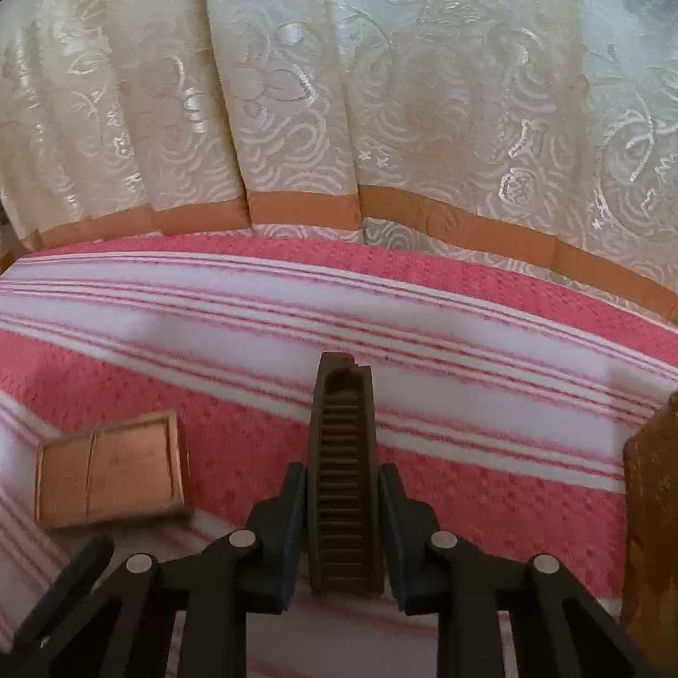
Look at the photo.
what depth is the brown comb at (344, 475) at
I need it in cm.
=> About 11 cm.
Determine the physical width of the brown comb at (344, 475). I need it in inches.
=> About 1 in.
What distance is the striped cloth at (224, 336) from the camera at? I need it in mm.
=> About 182 mm.
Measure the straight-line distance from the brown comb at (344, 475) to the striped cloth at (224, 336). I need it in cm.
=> About 11 cm.
